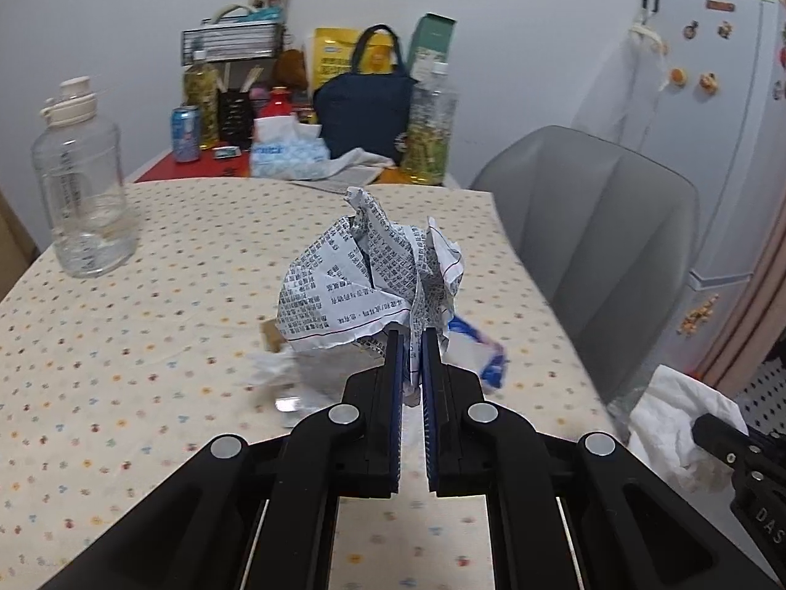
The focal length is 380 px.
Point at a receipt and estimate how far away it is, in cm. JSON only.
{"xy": [372, 274], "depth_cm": 14.8}
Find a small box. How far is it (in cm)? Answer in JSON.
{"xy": [433, 32], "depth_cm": 89.3}
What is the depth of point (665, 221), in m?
0.539
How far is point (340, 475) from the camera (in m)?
0.063
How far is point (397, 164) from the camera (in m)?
0.773
